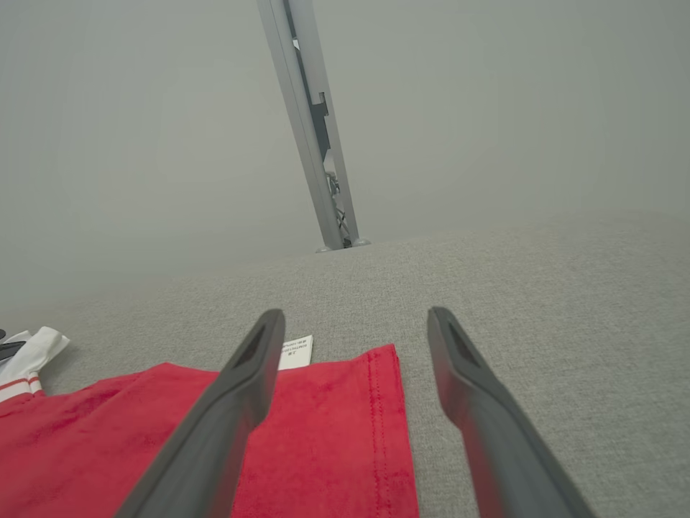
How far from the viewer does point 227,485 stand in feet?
0.206

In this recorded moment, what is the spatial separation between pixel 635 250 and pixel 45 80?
797 mm

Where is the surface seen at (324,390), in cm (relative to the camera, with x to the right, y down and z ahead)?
(-1.1, 7.2, 18.9)

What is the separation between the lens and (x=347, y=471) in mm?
148

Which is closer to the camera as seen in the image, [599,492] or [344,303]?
[599,492]

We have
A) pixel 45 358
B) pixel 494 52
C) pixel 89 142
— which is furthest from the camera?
pixel 89 142

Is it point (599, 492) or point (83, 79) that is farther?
point (83, 79)

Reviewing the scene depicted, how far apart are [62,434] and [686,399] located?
13.03 inches

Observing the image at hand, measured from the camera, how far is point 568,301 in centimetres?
22.7

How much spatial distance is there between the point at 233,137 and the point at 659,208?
76.5 cm

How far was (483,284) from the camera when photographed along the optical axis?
25.9 cm

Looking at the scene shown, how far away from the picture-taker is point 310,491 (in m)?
0.144

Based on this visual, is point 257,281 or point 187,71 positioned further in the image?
point 187,71

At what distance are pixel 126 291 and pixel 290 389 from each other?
29.8cm

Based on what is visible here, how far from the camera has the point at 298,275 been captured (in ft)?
1.101

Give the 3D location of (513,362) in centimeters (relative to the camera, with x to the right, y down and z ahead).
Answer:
(9.2, 5.7, 18.8)

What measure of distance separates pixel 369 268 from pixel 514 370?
0.531ft

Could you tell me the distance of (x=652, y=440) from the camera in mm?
142

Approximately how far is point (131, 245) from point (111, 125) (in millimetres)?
217

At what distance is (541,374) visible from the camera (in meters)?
0.179

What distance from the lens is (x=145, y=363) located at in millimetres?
252

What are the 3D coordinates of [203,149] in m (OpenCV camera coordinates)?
(-0.237, -0.182, 0.611)

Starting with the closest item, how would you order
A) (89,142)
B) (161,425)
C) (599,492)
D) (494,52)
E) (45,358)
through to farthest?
(599,492) < (161,425) < (45,358) < (494,52) < (89,142)
